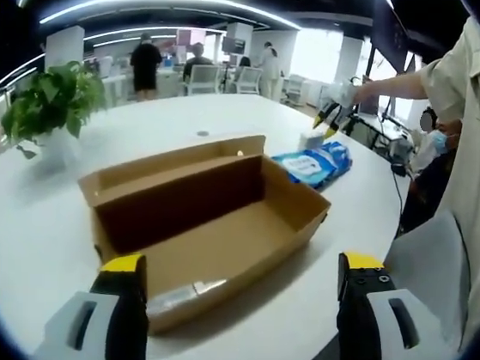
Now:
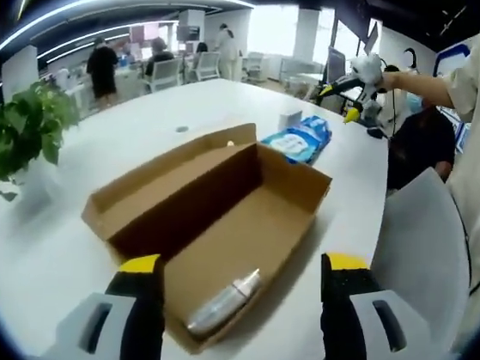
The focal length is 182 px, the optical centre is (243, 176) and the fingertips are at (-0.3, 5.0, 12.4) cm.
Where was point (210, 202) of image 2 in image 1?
[203, 202]
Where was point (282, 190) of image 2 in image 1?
[281, 208]
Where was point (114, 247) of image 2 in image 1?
[99, 215]
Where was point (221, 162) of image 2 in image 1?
[220, 166]
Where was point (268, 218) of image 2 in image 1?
[262, 232]
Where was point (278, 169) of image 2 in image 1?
[279, 185]
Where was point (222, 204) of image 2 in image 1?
[217, 207]
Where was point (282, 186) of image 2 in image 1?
[280, 203]
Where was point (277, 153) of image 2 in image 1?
[281, 169]
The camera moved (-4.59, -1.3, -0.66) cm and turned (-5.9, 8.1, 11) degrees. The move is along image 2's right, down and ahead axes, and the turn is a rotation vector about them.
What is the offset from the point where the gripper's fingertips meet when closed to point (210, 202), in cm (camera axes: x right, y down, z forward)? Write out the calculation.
Same point in image 1: (203, 202)
Lens distortion: small
Without the rotation = (203, 202) rotated by (5.9, -8.1, -11) degrees = (180, 194)
Parallax in x = 180 − 210 = -30 px
Pixels from centre = 180 − 243 = -63 px
Depth = (focal length × move right − pixels from centre × move ahead) ÷ parallax = (182 × (-4.59) − (-63) × (-0.66)) ÷ (-30) = (-835.38 − 41.58) ÷ (-30) = -876.96 ÷ (-30) = 29.2 cm
Right of the camera = (x − centre x) × depth ÷ focal length = (210 − 243) × 29.2 ÷ 182 = -5.3 cm
Down from the camera = (y − centre y) × depth ÷ focal length = (202 − 176) × 29.2 ÷ 182 = 4.2 cm
Offset = (right, down, depth) − fingertips = (-5.3, 4.2, 29.2) − (-0.3, 5.0, 12.4) = (-5.0, -0.8, 16.8) cm
Between the fingers? no
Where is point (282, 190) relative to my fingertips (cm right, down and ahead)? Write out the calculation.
Same point in image 1: (281, 208)
Lens distortion: small
Without the rotation = (281, 208) rotated by (5.9, -8.1, -11) degrees = (258, 183)
Parallax in x = 258 − 282 = -24 px
Pixels from centre = 258 − 243 = 15 px
Depth = (focal length × move right − pixels from centre × move ahead) ÷ parallax = (182 × (-4.59) − 15 × (-0.66)) ÷ (-24) = (-835.38 − (-9.9)) ÷ (-24) = -825.48 ÷ (-24) = 34.4 cm
Right of the camera ≈ 7.6 cm
Down from the camera ≈ 2.7 cm
Offset = (right, down, depth) − fingertips = (7.6, 2.7, 34.4) − (-0.3, 5.0, 12.4) = (7.9, -2.3, 22.0) cm
Between the fingers? no
